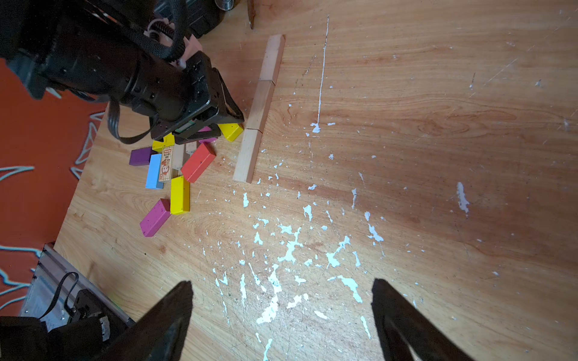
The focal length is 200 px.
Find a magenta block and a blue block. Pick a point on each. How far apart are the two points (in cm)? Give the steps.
Magenta block: pixel (159, 213), depth ≈ 34.6 cm
Blue block: pixel (153, 184), depth ≈ 37.1 cm
Difference in the image plane ≈ 5.2 cm
Depth difference = 37.1 − 34.6 = 2.5 cm
Total distance = √(difference in the image plane² + depth difference²) = √(5.2² + 2.5²) = 5.8 cm
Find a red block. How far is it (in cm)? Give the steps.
Location: (203, 155)
Edge pixels: (184, 178), (210, 148)
Apparent size = √((210 − 184)² + (178 − 148)²) = 40 px
Physical size ≈ 6.5 cm
Depth = focal length × physical size ÷ apparent size = 200 × 6.5 ÷ 40 = 32.5 cm
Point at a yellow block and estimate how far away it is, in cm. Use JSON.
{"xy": [179, 184], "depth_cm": 34.3}
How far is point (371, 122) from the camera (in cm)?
25.5
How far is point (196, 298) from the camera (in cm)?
29.8
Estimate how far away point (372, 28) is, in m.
0.28
